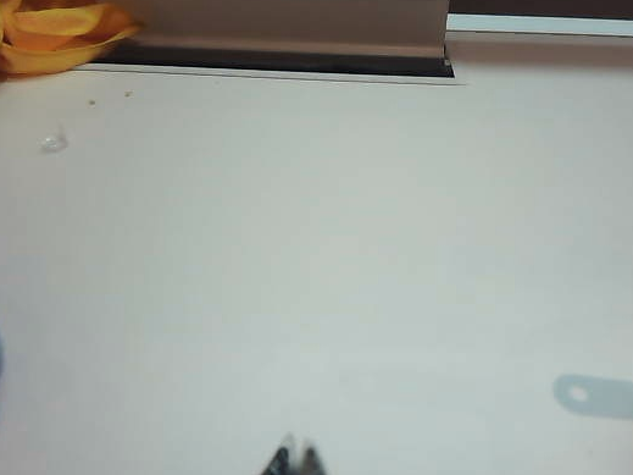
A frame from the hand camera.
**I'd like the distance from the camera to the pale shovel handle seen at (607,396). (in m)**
It's about 0.239 metres away.

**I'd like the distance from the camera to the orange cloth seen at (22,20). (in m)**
It's about 0.518 metres away.

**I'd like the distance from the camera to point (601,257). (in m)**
It's about 0.314 metres away.

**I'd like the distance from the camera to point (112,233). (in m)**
It's about 0.338 metres away.

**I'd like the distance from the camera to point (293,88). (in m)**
It's about 0.507 metres away.

